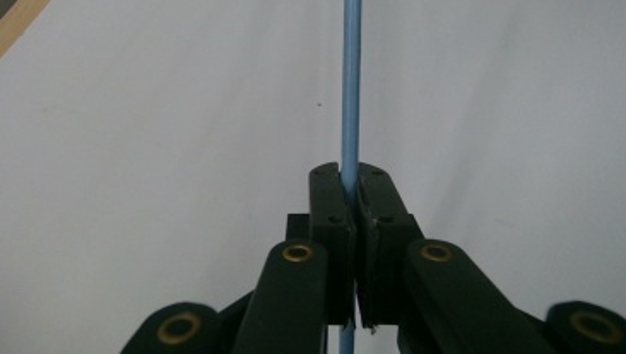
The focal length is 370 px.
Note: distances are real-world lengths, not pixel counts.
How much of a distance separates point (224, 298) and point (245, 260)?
0.073 ft

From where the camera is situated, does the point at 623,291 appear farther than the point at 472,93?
No

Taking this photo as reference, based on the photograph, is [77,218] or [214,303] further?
[77,218]

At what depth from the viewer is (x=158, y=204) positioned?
0.231m

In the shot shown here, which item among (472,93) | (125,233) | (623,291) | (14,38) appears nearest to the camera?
(623,291)

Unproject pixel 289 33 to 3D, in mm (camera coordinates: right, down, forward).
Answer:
(-16, -99, 253)

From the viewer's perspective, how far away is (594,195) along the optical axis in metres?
0.170

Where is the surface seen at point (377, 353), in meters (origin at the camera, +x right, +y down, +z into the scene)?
(0.029, 0.081, 0.171)

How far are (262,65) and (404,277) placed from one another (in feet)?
0.685

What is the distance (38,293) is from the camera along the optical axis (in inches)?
9.06

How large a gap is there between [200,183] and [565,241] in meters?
0.194

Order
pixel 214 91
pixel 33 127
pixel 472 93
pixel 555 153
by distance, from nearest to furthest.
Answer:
1. pixel 555 153
2. pixel 472 93
3. pixel 214 91
4. pixel 33 127

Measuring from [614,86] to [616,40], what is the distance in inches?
1.11

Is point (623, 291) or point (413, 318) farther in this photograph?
point (623, 291)

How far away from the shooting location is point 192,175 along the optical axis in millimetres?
232

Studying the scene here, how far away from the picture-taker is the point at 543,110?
190mm

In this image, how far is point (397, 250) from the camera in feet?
0.248

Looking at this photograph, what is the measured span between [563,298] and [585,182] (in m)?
0.055

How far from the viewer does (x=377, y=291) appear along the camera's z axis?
3.08 inches

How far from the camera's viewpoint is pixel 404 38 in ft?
0.746

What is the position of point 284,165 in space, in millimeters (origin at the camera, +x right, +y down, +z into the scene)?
(-17, -7, 218)

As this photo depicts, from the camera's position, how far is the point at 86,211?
24.4 centimetres

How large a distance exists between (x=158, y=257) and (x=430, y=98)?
0.182 metres
